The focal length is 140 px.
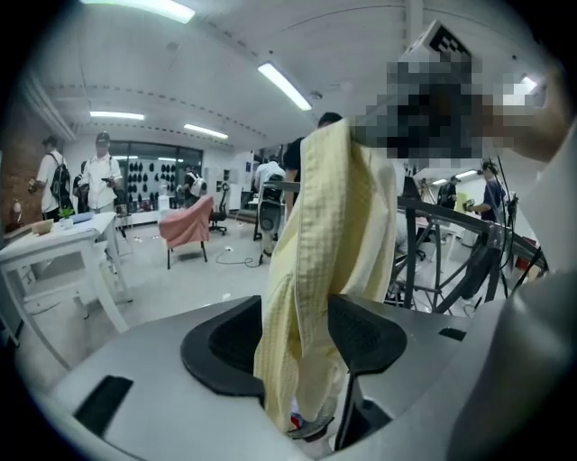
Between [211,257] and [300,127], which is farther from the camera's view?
[300,127]

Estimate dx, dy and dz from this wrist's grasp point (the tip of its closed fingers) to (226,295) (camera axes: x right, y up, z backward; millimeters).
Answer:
(-607, -564, -1002)

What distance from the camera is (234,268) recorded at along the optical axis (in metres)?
1.588

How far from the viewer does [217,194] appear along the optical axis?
463.1 centimetres

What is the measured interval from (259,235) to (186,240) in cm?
166.6

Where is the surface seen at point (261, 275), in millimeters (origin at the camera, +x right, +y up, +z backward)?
(-347, -547, -1512)

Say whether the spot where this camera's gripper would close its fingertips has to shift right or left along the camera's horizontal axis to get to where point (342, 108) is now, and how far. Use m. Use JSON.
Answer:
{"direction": "right", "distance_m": 1.023}

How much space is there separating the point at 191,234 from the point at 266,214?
3.379 ft

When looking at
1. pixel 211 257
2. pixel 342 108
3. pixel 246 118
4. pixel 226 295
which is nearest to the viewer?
pixel 226 295

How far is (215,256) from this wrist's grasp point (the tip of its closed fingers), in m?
2.095

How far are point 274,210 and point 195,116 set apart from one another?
3326 mm

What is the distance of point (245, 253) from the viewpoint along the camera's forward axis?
204.5 cm

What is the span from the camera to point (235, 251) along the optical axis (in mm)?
2073

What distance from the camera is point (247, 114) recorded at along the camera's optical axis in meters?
2.629

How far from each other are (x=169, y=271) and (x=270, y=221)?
1.476m

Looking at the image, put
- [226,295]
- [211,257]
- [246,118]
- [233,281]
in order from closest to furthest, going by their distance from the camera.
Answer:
[226,295], [233,281], [211,257], [246,118]

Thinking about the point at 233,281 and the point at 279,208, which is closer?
the point at 233,281

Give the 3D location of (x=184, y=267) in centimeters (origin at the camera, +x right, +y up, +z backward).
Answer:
(-134.2, -48.8, -141.1)

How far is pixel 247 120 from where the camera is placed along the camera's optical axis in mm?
2869

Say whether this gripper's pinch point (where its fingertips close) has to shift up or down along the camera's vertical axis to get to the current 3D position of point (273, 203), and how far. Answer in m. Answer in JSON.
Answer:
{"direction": "up", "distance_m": 0.413}

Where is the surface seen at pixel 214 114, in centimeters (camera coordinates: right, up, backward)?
(-187.4, 276.6, -244.2)

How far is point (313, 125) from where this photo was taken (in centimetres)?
273.7

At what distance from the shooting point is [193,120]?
2490 millimetres

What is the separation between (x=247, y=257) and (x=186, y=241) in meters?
0.864

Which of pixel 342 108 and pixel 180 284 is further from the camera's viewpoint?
pixel 342 108

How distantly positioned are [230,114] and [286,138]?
191.5cm

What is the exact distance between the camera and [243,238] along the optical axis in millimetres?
2761
